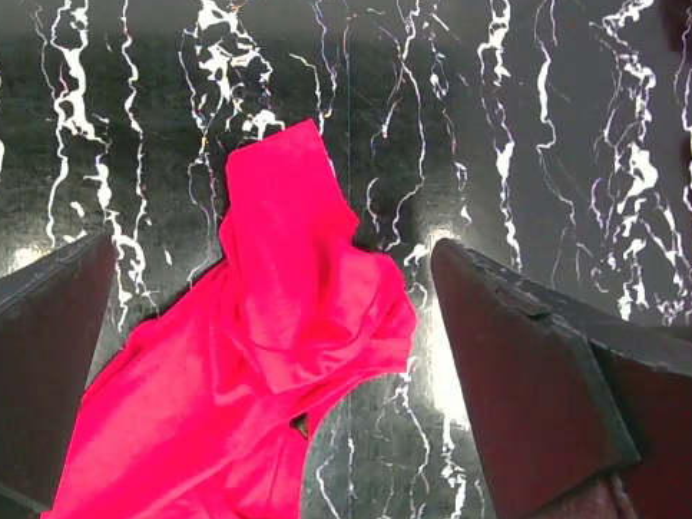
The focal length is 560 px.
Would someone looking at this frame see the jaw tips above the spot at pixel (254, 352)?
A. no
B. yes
B
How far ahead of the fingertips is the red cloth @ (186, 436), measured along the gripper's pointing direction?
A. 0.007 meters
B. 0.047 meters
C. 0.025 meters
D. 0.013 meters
C
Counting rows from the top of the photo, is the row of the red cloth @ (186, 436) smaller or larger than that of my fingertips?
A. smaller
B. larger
B
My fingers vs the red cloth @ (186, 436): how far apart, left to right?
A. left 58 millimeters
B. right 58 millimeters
A
